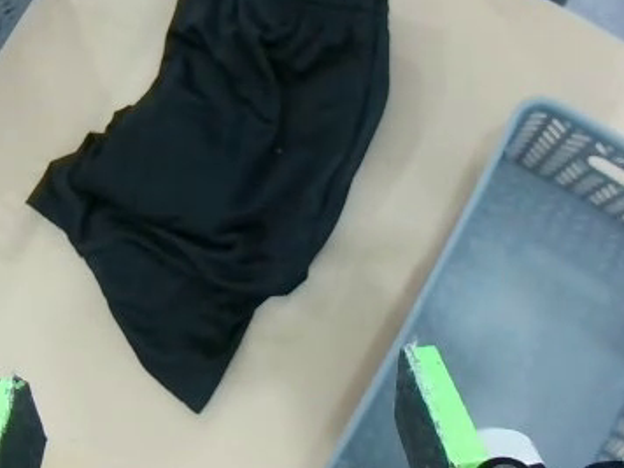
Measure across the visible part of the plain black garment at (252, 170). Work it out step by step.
Actual span: about 18.9 cm
Endpoints: (148, 93), (330, 229)
Span in pixels = sqrt((330 - 148)^2 + (229 - 93)^2) = 227 px
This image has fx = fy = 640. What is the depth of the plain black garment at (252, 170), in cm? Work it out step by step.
Depth = focal length * actual span / span in pixels = 640 * 18.9 / 227 = 53.3 cm
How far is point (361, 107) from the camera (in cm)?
49.1
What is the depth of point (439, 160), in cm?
51.1
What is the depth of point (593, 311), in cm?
47.1
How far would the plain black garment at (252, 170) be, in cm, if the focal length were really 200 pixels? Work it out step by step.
Depth = focal length * actual span / span in pixels = 200 * 18.9 / 227 = 16.7 cm
